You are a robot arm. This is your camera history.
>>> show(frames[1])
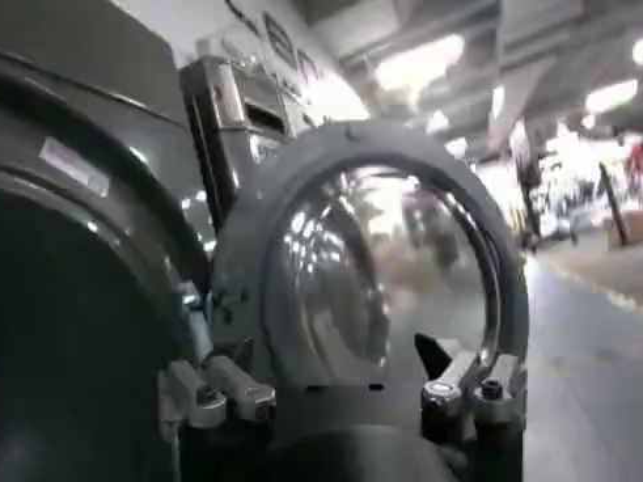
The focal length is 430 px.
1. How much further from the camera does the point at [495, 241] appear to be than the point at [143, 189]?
Approx. 190 millimeters.
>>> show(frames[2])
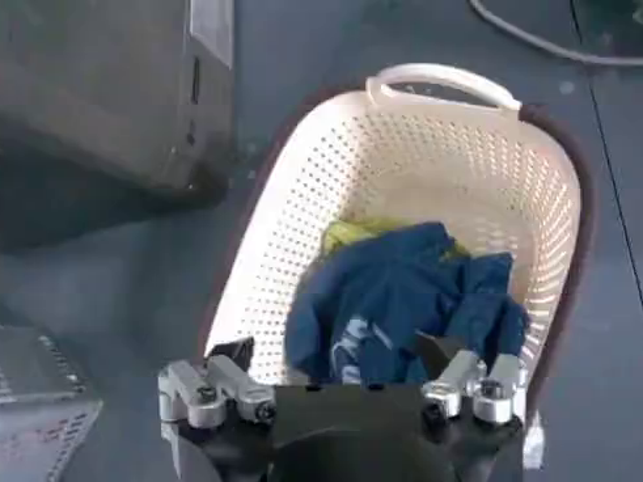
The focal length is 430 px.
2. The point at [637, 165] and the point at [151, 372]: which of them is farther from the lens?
The point at [151, 372].
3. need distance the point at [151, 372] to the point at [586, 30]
Approx. 904 millimeters.
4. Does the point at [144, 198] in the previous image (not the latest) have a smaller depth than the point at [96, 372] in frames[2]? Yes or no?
Yes.
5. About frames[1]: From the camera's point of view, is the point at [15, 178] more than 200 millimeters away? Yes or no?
Yes.
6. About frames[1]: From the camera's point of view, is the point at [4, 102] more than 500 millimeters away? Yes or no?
No.
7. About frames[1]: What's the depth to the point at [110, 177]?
Approx. 437 millimeters.
